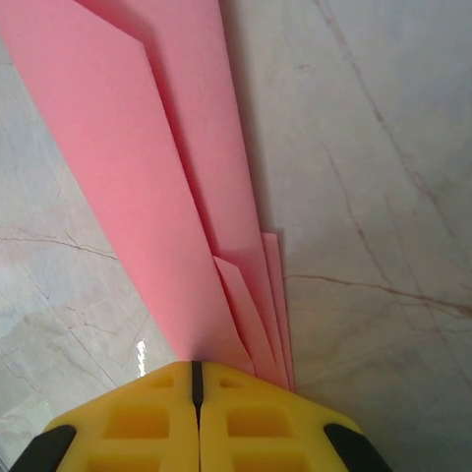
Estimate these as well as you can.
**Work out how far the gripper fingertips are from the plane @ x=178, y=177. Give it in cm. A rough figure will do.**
5

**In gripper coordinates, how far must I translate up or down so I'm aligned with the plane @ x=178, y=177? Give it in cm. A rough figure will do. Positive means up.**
5

